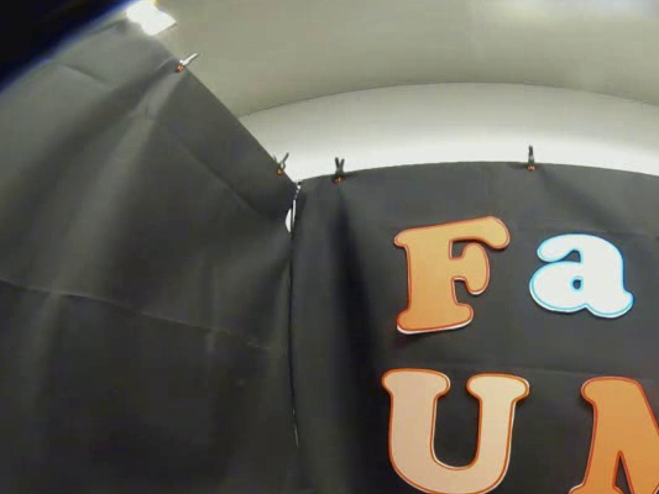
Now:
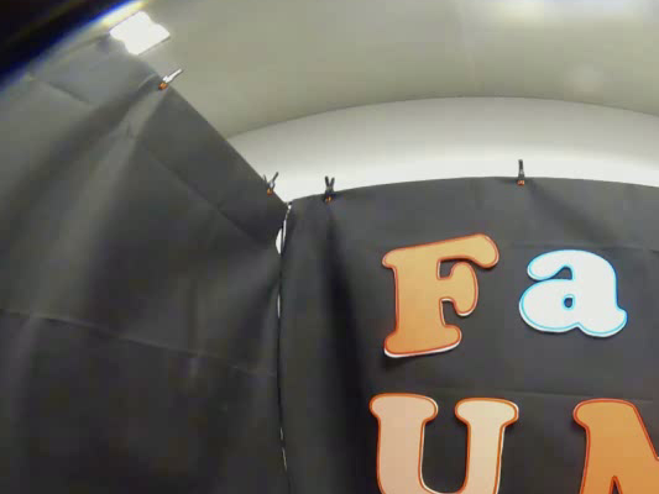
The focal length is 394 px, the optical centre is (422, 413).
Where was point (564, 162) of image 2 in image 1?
[572, 150]
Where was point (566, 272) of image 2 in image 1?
[575, 255]
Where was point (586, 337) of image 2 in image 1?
[594, 318]
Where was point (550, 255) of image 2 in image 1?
[559, 238]
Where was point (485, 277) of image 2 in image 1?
[496, 257]
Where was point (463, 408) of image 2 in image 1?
[474, 383]
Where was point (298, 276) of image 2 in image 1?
[309, 253]
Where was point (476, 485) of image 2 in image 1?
[487, 459]
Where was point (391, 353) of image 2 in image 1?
[403, 330]
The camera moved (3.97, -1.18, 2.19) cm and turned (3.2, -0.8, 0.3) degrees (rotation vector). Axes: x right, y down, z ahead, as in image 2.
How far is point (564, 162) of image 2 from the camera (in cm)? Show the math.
Match in image 1: (572, 150)
Lens distortion: too large to triangulate
Depth by eye ~ 82.8 cm
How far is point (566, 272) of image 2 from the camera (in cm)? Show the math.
Match in image 1: (575, 255)
Lens distortion: too large to triangulate
Depth by eye ~ 79.0 cm
